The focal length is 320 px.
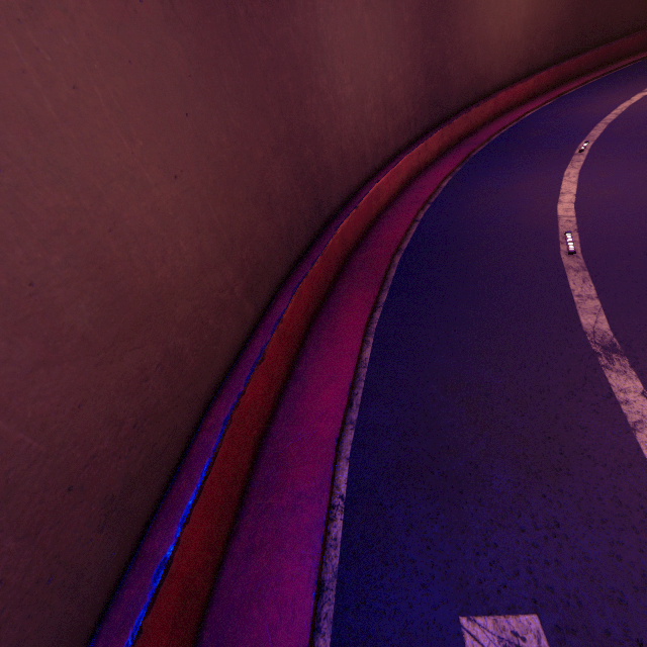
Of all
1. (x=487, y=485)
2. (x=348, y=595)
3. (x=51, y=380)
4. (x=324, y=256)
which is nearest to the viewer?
(x=51, y=380)

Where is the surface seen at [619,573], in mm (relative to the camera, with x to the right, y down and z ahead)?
(3696, 3127, 4043)

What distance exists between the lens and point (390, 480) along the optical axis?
5629mm

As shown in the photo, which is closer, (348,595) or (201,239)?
(348,595)

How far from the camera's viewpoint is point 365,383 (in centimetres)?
741

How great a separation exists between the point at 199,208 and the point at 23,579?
18.4 feet

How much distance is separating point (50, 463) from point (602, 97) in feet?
94.9

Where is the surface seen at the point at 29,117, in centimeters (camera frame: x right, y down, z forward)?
(-332, -233, 366)

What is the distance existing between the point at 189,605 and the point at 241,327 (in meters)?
4.71

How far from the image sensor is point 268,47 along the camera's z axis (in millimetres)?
8156

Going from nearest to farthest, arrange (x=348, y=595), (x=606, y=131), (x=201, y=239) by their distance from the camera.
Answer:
(x=348, y=595) → (x=201, y=239) → (x=606, y=131)

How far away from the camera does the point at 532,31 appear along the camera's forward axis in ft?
69.2

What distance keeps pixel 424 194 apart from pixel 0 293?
14847 millimetres

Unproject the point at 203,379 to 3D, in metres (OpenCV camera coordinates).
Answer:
(-2.25, 1.05, 6.08)

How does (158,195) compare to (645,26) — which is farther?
(645,26)

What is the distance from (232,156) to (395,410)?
256 inches

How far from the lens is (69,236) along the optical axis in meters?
3.99

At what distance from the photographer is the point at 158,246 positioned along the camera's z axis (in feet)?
17.1

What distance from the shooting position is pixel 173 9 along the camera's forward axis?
563cm

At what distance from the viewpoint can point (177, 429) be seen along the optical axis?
537cm

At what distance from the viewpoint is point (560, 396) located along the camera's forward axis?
5.96 meters

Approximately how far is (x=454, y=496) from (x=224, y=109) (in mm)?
8587

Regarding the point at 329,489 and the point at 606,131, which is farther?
the point at 606,131
